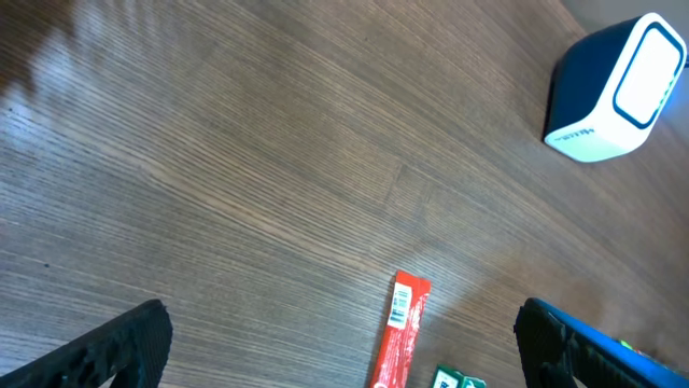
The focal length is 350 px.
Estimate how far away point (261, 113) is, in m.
0.24
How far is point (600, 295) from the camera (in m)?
0.41
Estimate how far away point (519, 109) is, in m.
0.36
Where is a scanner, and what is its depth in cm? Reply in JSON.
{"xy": [614, 92], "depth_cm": 31.8}
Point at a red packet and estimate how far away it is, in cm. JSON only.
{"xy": [401, 336], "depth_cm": 27.3}
